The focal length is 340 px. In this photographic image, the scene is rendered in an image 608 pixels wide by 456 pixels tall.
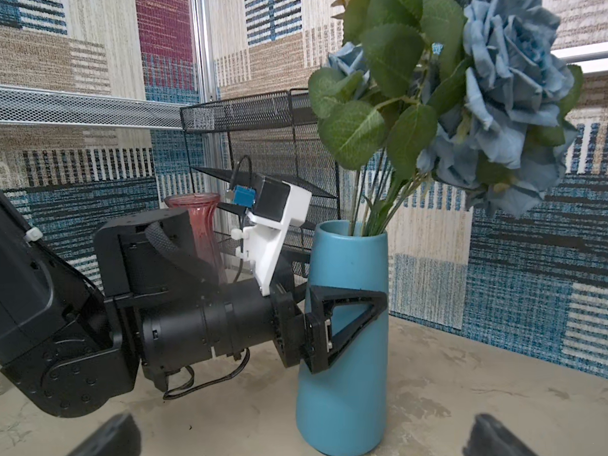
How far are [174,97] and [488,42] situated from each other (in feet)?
2.512

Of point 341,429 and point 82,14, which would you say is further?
point 82,14

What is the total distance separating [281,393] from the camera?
17.41 inches

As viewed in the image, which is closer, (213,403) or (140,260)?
(140,260)

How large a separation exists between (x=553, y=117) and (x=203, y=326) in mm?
305

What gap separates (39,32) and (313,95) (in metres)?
0.637

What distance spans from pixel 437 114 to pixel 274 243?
15.6cm

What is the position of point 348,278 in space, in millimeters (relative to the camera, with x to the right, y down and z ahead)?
(39, 42, 299)

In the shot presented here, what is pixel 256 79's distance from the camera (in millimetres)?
796

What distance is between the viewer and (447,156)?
27.0cm

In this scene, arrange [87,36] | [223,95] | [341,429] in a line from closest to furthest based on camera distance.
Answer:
[341,429] → [87,36] → [223,95]

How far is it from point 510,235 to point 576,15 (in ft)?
0.909

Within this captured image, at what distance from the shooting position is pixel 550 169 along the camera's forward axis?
27.4 centimetres

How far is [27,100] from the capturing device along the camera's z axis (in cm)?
59.2

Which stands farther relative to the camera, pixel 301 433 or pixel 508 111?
pixel 301 433

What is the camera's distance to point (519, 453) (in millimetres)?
75

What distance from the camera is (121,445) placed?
0.085 metres

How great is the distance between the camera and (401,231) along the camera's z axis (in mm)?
648

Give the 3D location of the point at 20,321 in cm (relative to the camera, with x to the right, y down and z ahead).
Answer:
(-19.2, 5.9, 22.9)

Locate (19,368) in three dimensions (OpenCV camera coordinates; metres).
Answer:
(-0.196, 0.091, 0.231)

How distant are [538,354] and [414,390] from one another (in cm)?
24.1

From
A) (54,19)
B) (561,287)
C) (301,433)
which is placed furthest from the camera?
(54,19)

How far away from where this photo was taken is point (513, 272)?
21.23 inches
